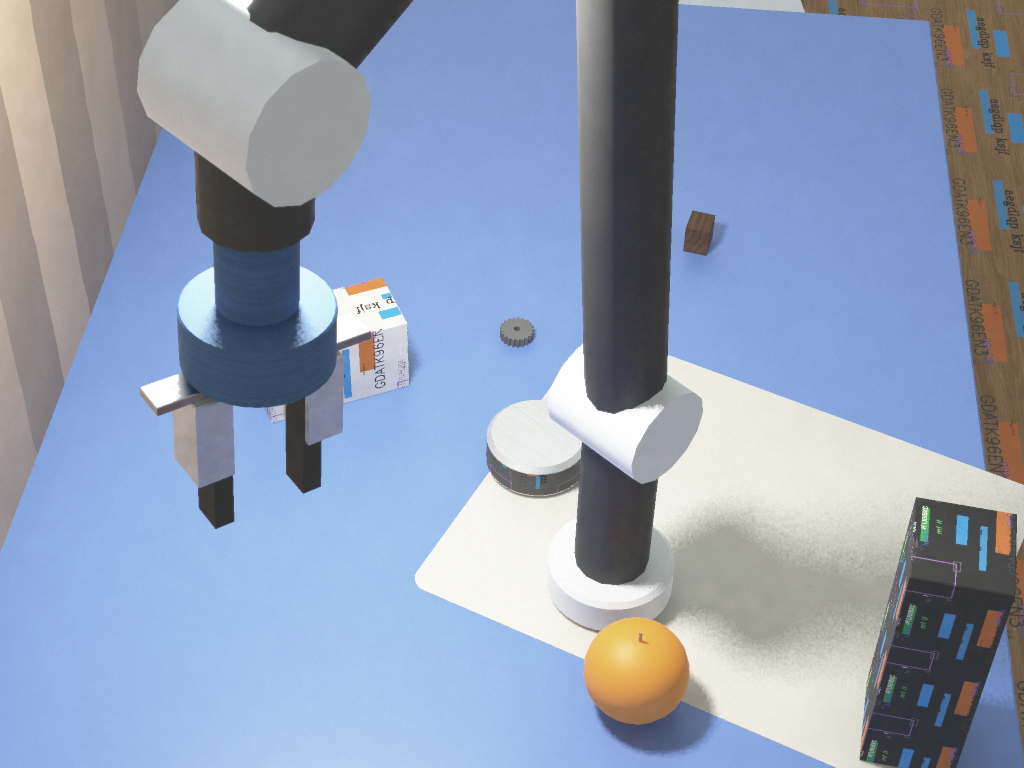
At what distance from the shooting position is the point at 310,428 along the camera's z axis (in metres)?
0.99

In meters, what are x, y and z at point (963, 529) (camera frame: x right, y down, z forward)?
(0.300, 0.097, 1.201)

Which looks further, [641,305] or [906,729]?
[906,729]

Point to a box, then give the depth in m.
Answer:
[939,634], 1.204 m

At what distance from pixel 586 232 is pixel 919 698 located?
40.8 cm

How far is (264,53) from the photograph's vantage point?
0.82 meters

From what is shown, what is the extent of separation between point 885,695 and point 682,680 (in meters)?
0.14

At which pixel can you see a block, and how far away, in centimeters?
[699, 233], 170.0 centimeters

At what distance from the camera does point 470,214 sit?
1753mm

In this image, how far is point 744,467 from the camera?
152.4cm

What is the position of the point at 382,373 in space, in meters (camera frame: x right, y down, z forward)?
(-0.112, -0.009, 1.561)

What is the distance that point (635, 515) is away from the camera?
1334mm

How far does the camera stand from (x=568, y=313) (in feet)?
5.43

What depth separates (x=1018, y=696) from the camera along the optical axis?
229.9 centimetres

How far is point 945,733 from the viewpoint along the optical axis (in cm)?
127.6

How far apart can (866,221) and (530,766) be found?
27.80 inches

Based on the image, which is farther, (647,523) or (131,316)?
(131,316)

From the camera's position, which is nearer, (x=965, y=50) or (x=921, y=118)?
(x=921, y=118)

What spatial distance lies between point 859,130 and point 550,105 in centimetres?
31.9
